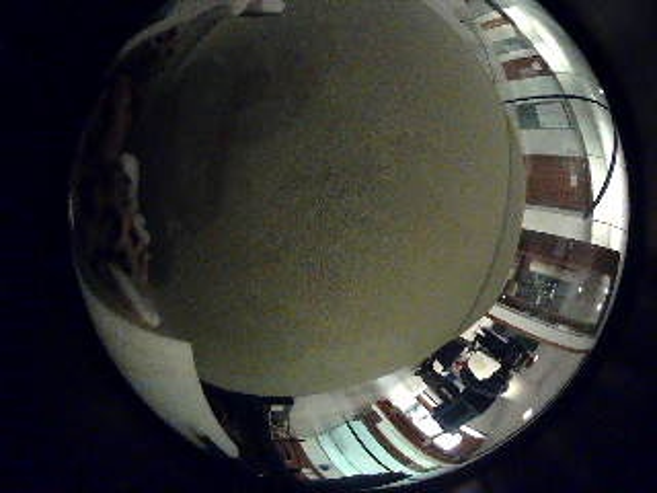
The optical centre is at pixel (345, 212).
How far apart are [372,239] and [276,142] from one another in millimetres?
86

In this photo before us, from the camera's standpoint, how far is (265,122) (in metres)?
0.069

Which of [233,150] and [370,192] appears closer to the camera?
[233,150]

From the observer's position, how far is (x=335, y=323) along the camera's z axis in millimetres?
105

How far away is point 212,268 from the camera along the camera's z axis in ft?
0.218

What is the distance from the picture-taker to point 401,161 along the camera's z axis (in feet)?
0.353

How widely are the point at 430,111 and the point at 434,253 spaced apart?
0.137 m

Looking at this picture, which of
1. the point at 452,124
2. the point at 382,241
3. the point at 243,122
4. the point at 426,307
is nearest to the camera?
the point at 243,122

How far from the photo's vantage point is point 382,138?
0.099 m

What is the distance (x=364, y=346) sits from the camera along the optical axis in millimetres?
124

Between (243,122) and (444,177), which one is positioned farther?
(444,177)

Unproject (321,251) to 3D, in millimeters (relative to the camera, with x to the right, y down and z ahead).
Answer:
(-17, 25, 92)

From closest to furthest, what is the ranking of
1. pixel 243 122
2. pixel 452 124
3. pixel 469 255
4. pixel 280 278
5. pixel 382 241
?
pixel 243 122, pixel 280 278, pixel 382 241, pixel 452 124, pixel 469 255

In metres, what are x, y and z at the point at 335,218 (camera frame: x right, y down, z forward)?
(-0.008, 0.005, 0.093)

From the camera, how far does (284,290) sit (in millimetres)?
86

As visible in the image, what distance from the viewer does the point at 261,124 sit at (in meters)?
0.068

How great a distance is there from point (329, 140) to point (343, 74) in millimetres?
50

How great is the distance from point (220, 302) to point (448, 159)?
22.0 cm

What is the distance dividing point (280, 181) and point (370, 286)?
0.323 feet

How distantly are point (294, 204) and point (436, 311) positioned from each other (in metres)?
0.226

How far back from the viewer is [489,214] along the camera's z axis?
0.202 m

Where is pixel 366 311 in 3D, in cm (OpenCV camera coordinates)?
(1.5, 8.5, 11.5)

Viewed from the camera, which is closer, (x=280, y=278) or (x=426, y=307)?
(x=280, y=278)
